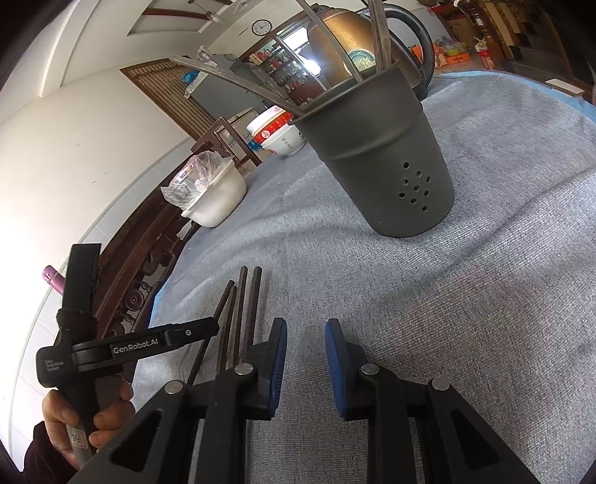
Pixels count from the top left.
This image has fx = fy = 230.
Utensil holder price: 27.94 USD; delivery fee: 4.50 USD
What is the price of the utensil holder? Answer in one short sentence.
The utensil holder costs 27.94 USD.
Less than 6.4 cm from the camera: is that where the gray holder seen at 378,155 is?
No.
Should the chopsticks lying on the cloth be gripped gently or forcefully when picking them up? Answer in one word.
Gently
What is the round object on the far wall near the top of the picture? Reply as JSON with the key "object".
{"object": "clock"}
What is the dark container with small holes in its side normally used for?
It is normally used for holding chopsticks or other utensils upright while they drain.
